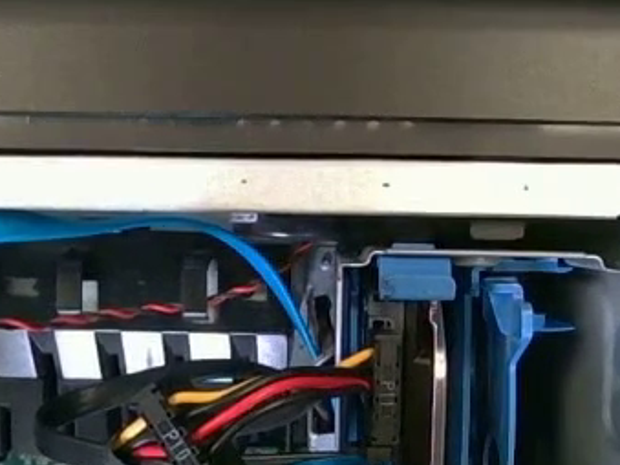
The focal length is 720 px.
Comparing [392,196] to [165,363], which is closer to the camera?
[392,196]

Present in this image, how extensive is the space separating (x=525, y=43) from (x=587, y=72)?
0.54 inches

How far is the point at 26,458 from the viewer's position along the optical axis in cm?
30.3

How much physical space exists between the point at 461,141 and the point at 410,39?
0.022m

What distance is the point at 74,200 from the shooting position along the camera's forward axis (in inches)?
5.80

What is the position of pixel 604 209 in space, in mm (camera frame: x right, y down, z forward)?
(60, -5, 145)

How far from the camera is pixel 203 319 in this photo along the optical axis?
0.212 metres

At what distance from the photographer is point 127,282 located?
21.3cm

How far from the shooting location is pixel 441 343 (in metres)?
0.171

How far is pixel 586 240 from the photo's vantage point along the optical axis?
0.162 metres

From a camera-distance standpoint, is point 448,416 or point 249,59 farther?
point 448,416

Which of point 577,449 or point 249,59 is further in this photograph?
point 577,449

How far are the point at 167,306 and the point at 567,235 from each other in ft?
0.362

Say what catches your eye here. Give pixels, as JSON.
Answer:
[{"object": "blue cable", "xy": [13, 227]}]

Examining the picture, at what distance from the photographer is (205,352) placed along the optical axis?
0.218m

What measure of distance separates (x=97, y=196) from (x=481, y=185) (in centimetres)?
7.7

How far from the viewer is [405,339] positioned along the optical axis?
0.167 metres

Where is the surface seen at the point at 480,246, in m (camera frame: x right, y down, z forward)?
(0.039, 0.003, 0.163)
